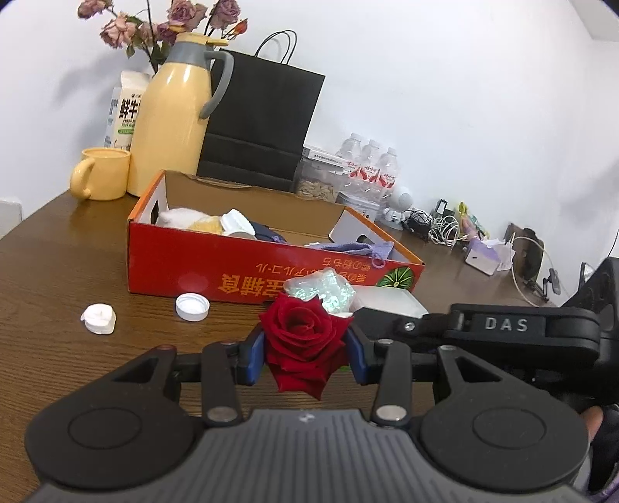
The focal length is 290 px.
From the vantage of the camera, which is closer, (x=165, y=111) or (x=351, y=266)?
(x=351, y=266)

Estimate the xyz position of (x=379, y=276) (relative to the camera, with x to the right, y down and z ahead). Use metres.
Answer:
(0.080, 0.020, 0.316)

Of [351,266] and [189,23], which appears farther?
[189,23]

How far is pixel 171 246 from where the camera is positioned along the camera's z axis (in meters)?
0.221

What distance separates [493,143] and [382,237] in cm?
88.4

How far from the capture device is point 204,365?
3.26 inches

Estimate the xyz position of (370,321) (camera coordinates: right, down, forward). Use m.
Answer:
(0.034, 0.035, 0.154)

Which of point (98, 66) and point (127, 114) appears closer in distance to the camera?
point (127, 114)

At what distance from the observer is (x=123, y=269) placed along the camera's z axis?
0.259 metres

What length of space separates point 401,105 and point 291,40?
1.237 ft

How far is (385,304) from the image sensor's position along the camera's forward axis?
0.283 meters

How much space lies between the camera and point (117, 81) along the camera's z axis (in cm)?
51.5

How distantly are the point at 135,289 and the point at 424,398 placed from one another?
10.89 inches

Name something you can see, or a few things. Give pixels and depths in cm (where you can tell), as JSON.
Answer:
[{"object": "brown wood-grain table", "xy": [58, 271]}, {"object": "white screw cap", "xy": [192, 307], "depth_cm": 23.3}, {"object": "red open-top cardboard box", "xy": [240, 271], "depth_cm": 25.5}, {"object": "deep red rose blossom", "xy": [303, 341], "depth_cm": 12.3}]

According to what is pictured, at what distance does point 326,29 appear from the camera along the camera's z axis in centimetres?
59.8

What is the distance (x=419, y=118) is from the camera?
0.787 m

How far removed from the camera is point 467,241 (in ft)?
2.968

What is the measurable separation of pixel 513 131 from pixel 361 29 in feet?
2.539
